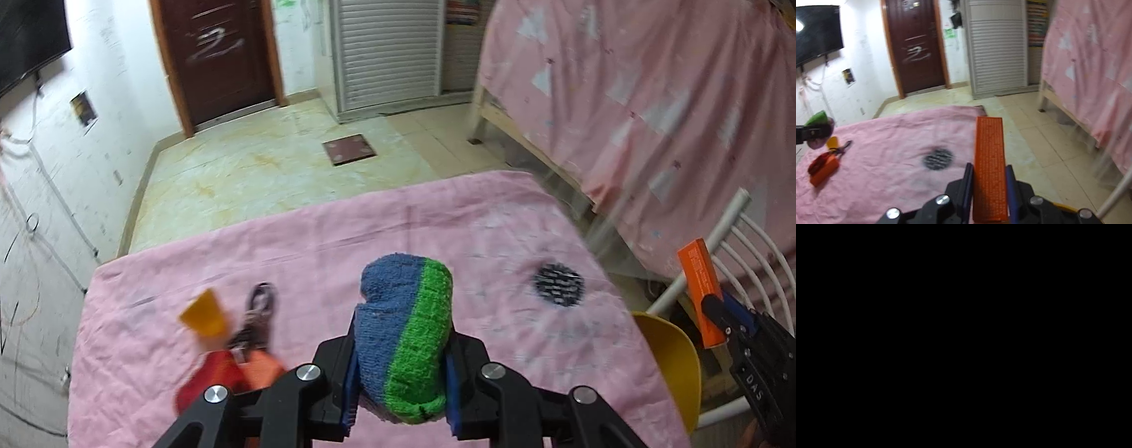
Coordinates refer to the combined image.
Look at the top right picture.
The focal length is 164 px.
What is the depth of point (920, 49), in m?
2.187
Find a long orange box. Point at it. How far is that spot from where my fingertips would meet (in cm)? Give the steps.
Where the fingertips would meet: pixel (989, 176), depth ≈ 12.9 cm
Long orange box: pixel (989, 168), depth ≈ 11.6 cm
Ahead = object depth - fingertip depth = 11.6 - 12.9 = -1.3 cm
Right of the fingertips ≈ 0.0 cm
Down from the fingertips ≈ -1.0 cm
Total distance = √(ahead² + right² + down²) = √((-1.3)² + 0.0² + (-1.0)²) = 1.6 cm
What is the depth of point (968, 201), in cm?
8.6
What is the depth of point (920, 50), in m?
2.197
